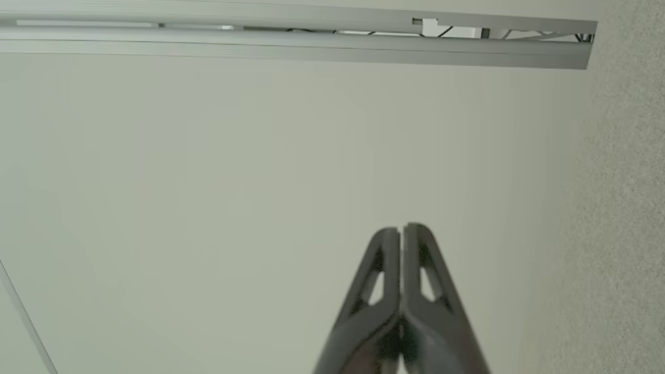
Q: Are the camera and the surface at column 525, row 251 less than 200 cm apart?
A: yes
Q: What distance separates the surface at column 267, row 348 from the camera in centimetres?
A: ~96 cm
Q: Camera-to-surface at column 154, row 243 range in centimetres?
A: ~87 cm
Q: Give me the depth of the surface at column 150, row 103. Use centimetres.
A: ~77 cm
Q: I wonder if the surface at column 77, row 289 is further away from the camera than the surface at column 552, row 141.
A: yes
